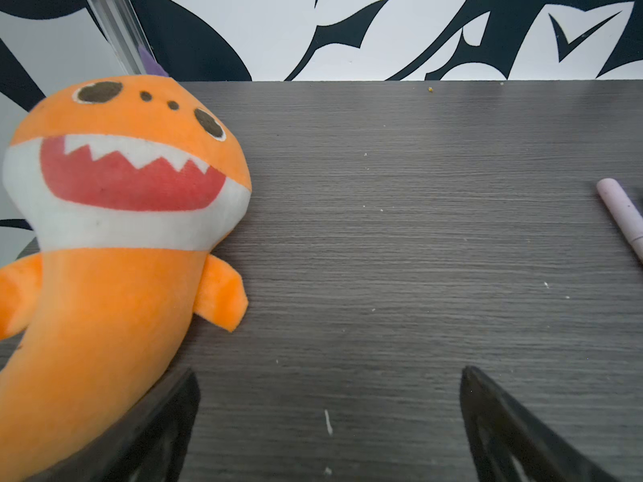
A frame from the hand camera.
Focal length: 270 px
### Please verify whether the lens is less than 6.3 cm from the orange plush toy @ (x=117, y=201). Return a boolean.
false

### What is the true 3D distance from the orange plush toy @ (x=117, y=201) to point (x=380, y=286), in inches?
6.2 in

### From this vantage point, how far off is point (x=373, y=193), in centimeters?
23.9 cm

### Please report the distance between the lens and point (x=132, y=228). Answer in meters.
0.134 m

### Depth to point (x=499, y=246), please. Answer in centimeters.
19.9 cm

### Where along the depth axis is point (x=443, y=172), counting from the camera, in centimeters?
25.0 cm

